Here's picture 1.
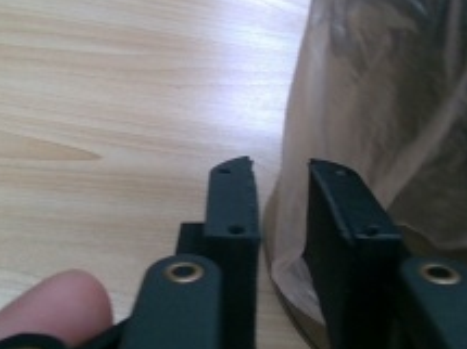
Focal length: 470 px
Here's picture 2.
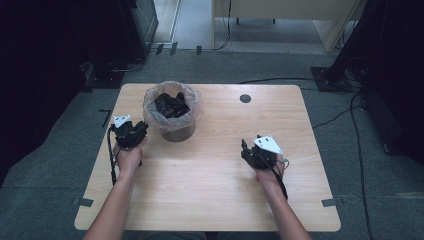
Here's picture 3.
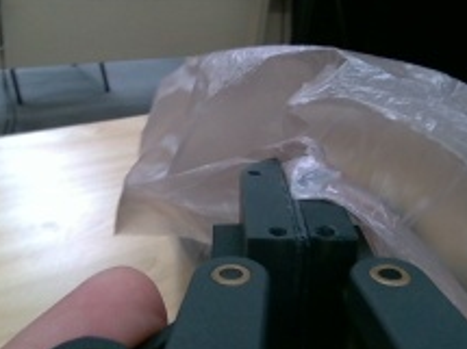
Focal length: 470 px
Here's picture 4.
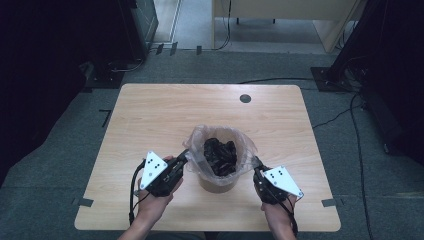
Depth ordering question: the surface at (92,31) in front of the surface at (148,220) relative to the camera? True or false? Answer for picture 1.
false

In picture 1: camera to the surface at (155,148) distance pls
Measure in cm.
About 22.8 centimetres.

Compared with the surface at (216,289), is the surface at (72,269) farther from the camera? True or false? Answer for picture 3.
true

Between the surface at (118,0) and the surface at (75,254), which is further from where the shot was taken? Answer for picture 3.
The surface at (118,0), it's more distant.

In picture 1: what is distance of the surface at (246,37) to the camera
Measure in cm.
Somewhere near 30.9 centimetres.

